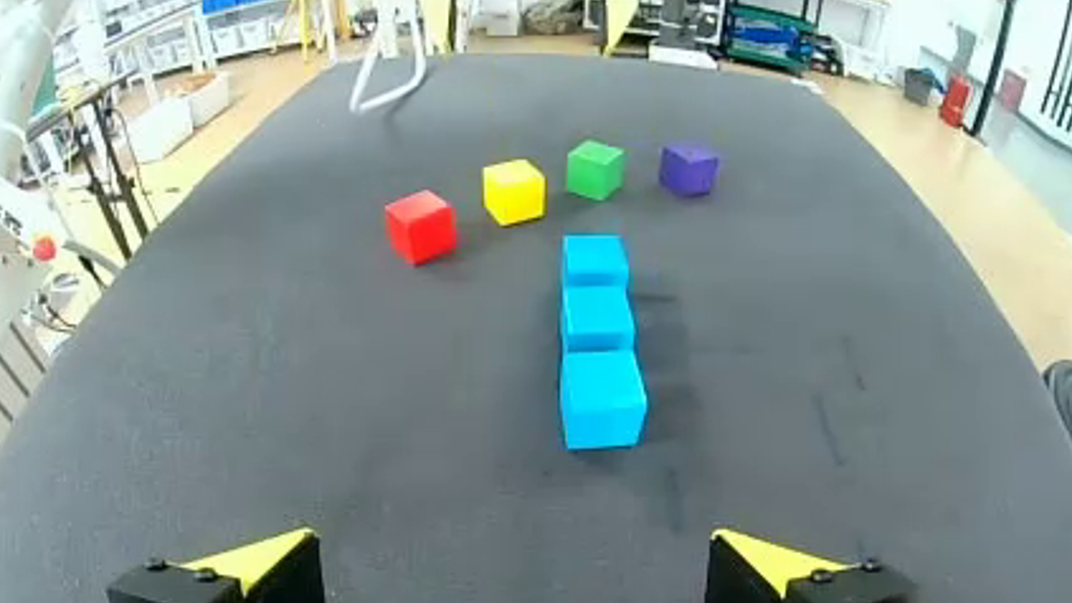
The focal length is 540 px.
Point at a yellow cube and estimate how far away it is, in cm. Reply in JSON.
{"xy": [513, 186], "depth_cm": 32.4}
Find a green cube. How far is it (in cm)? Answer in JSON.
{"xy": [594, 165], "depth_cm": 34.9}
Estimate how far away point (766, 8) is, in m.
3.245
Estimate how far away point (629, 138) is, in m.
0.443
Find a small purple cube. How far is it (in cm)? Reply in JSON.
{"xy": [688, 168], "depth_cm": 35.6}
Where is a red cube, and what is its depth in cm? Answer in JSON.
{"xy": [419, 219], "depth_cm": 29.5}
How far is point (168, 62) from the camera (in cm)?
348.2
